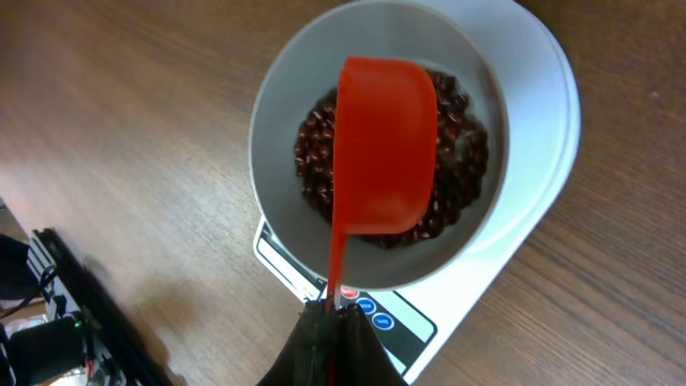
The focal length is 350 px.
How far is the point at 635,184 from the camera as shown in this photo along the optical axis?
0.165 meters

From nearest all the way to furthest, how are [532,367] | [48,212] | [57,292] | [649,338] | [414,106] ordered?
[414,106] < [649,338] < [532,367] < [57,292] < [48,212]

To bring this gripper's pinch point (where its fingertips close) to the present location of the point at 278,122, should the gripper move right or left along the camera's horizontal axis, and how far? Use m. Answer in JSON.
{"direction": "left", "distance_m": 0.032}

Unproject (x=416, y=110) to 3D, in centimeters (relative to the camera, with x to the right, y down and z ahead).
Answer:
(2.2, -2.3, 9.8)

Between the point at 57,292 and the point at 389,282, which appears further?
the point at 57,292

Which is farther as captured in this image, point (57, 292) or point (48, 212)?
point (48, 212)

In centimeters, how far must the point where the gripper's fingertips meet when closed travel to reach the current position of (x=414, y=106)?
6.3

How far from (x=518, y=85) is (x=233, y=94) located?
232mm

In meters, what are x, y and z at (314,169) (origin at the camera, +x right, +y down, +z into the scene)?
(-0.014, -0.012, 0.187)

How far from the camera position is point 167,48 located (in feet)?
1.140

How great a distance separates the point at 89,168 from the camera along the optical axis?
449 millimetres

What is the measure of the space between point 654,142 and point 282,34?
242 mm

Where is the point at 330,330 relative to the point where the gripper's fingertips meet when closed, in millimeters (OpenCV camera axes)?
(-2, -4, -18)

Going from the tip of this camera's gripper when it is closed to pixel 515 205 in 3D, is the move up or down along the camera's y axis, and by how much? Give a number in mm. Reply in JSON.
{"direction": "up", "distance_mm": 29}

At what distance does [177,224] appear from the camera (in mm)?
356

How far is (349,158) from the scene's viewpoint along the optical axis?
97 millimetres

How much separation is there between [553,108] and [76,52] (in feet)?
1.795

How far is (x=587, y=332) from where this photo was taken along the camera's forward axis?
0.178 m

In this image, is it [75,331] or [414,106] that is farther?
[75,331]

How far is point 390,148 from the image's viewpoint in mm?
97

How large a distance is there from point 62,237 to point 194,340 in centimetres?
31.3

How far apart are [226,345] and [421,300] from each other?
8.53 inches

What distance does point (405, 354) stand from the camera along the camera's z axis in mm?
212

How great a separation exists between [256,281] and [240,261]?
25 mm

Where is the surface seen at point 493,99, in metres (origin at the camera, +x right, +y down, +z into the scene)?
(0.056, -0.034, 0.126)

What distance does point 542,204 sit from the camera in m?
0.162

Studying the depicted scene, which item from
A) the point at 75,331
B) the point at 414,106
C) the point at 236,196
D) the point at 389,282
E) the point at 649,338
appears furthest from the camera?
the point at 75,331
